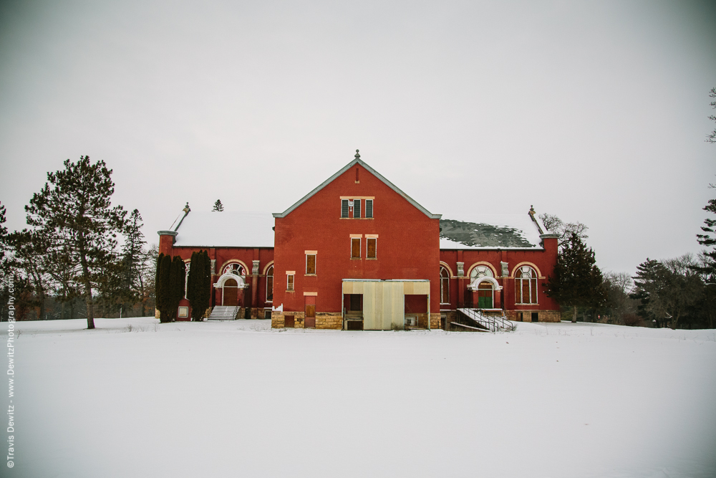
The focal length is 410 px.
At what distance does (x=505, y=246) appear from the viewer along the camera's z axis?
3722 centimetres

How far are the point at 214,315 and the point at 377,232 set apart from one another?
1826 centimetres

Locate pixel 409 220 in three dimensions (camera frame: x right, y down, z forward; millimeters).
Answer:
(3642, -1306, 28656)

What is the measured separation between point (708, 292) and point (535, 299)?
73.7ft

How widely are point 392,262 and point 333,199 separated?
19.8 feet

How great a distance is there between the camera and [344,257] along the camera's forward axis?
28.4 m

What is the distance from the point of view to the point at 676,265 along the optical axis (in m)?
56.8

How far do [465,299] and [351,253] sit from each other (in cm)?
1289

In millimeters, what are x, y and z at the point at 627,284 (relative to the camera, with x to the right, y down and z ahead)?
(45660, 7762, 69188)

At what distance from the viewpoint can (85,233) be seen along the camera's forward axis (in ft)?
87.5

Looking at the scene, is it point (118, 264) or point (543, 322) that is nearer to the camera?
point (118, 264)

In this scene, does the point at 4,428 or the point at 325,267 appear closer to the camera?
the point at 4,428

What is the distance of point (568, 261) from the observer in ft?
121

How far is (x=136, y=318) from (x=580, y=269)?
141 feet

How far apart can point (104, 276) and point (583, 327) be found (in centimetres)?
3355

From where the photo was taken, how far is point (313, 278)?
28.2 m

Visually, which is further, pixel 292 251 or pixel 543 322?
pixel 543 322

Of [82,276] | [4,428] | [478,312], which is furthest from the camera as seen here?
[478,312]

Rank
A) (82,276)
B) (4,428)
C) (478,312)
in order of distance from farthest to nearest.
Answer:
(478,312) > (82,276) > (4,428)

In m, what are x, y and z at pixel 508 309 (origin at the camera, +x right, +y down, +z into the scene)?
(13.24, 6.26, 36.06)

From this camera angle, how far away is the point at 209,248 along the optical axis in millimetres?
39156

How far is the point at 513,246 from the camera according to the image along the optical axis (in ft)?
122

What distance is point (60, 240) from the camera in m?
26.1
